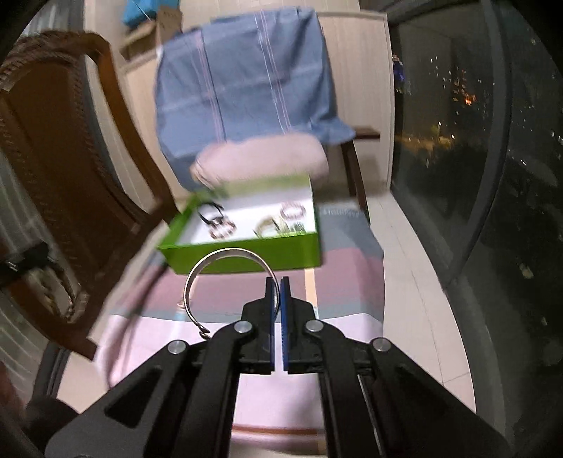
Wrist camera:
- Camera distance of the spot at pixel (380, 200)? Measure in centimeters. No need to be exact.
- approximately 121 cm
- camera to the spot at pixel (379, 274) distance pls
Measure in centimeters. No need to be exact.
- approximately 35 cm
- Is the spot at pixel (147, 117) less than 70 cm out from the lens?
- no
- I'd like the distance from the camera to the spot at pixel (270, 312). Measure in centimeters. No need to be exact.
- approximately 9 cm
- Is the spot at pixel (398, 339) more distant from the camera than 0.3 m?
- yes
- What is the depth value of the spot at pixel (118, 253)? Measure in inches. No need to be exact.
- approximately 12 in
